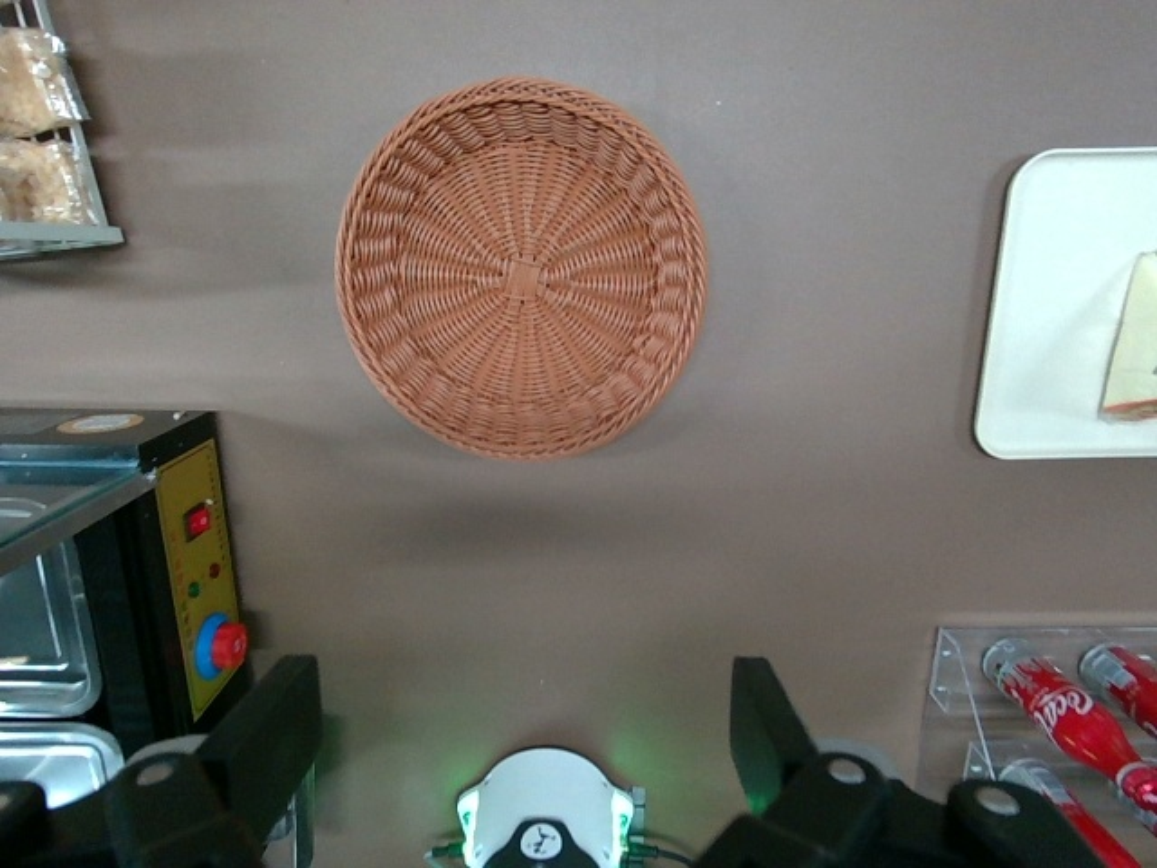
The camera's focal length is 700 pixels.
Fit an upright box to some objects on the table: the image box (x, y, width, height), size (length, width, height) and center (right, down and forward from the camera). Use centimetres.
round wicker basket: [336, 78, 371, 381], [28.4, 28.3, 5.7], [-4.6, -12.6, 58.0] cm

